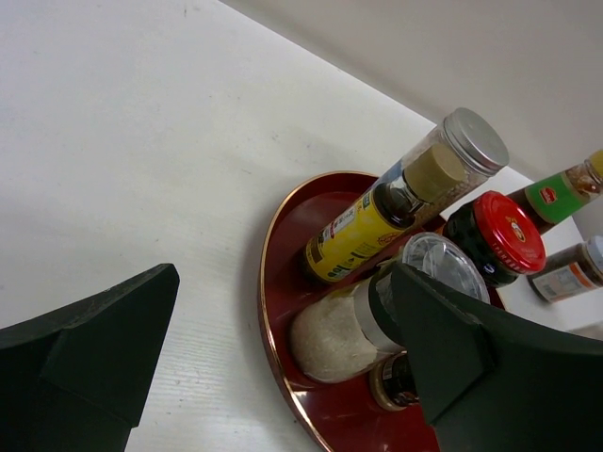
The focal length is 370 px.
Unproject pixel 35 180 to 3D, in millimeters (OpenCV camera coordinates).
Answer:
(-177, -35, 247)

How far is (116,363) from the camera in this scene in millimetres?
102

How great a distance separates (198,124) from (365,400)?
0.929ft

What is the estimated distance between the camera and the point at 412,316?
12.5 centimetres

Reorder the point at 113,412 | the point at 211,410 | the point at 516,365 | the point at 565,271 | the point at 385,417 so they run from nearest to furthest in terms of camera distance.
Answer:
the point at 516,365, the point at 113,412, the point at 211,410, the point at 385,417, the point at 565,271

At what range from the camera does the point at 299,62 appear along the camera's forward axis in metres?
0.50

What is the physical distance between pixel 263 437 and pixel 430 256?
6.28 inches

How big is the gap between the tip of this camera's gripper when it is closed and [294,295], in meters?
0.16

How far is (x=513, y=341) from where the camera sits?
68 mm

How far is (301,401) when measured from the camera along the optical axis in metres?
0.26

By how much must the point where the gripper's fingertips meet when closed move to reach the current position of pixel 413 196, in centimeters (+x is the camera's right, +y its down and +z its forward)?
(7.9, -3.8, 8.0)

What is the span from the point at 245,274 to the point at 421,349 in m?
0.19

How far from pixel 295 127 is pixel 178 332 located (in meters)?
0.27

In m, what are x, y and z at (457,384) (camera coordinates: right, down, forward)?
(0.040, 0.038, 0.090)

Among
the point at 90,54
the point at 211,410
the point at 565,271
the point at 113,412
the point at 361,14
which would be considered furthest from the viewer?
the point at 361,14

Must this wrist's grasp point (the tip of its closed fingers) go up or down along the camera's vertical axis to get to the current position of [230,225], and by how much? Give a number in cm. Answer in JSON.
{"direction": "up", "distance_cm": 2.1}

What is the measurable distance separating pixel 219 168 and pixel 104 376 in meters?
0.26

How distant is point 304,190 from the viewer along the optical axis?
34.7 cm

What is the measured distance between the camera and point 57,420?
0.08 metres

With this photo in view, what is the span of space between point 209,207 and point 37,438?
0.24 m

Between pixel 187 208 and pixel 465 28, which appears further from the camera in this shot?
pixel 465 28

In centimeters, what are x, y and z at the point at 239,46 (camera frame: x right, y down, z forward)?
(-6.7, -22.6, 44.7)

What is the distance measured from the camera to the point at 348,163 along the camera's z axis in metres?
0.44

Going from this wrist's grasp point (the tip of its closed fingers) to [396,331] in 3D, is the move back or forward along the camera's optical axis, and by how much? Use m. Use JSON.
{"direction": "forward", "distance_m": 0.050}

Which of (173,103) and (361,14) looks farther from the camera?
(361,14)

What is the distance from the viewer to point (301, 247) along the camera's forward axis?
33.3cm

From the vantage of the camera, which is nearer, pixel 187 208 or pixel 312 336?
pixel 312 336
